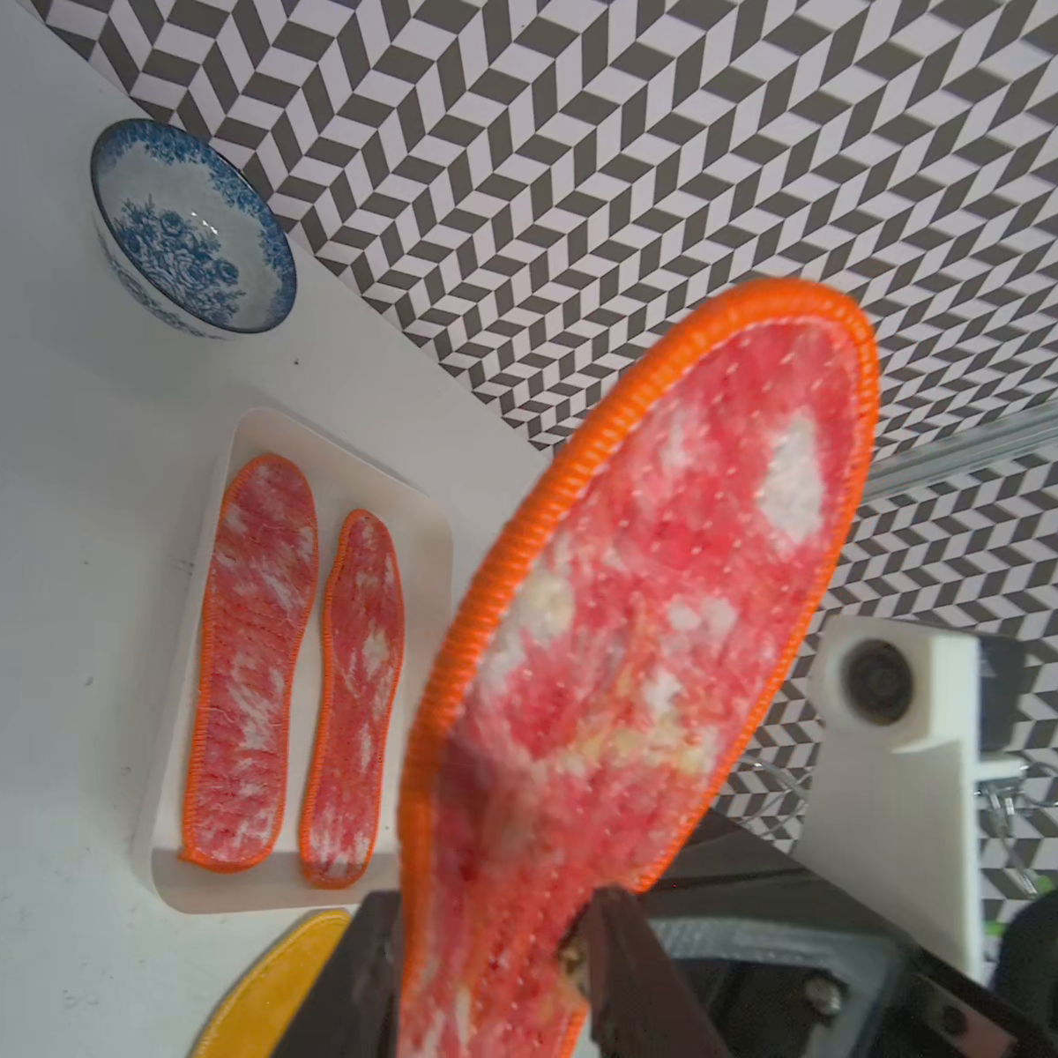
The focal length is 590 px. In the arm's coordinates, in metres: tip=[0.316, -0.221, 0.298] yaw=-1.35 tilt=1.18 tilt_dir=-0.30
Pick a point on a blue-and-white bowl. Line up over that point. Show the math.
Blue-and-white bowl: at (195, 228)
Going straight down, the gripper lands at: (461, 896)
Error right in the picture ≈ 0.008 m, after correcting for the viewing angle (in raw pixels, the point is left of the landing spot)
Error up in the picture ≈ 0.371 m
Picture right, in the arm's axes = (cos(yaw), sin(yaw)) = (cos(-1.35), sin(-1.35)) = (0.219, -0.976)
Picture up, in the arm's axes = (-sin(yaw), cos(yaw)) = (0.976, 0.219)
Move = error right × picture right + error up × picture up = 0.008 × (0.219, -0.976) + 0.371 × (0.976, 0.219) = (0.364, 0.073) m
New position = tip + move = (0.316, -0.221) + (0.364, 0.073) = (0.680, -0.148) m
Length of the move = √(0.364² + 0.073²) = 0.371 m
Lined up to begin with (within 0.02 m)? 0.371 ≥ 0.02, so no
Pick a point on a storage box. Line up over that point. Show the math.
Storage box: at (213, 895)
Going straight down, the gripper lands at: (461, 896)
Error right in the picture ≈ 0.109 m, after correcting for the viewing angle (in raw pixels, the point is left of the landing spot)
Error up in the picture ≈ -0.007 m
Picture right, in the arm's axes = (cos(yaw), sin(yaw)) = (cos(-1.35), sin(-1.35)) = (0.219, -0.976)
Picture up, in the arm's axes = (-sin(yaw), cos(yaw)) = (0.976, 0.219)
Move = error right × picture right + error up × picture up = 0.109 × (0.219, -0.976) + (-0.007) × (0.976, 0.219) = (0.017, -0.108) m
New position = tip + move = (0.316, -0.221) + (0.017, -0.108) = (0.333, -0.329) m
Length of the move = √(0.017² + (-0.108)²) = 0.109 m
Lined up to begin with (within 0.02 m)? 0.109 ≥ 0.02, so no
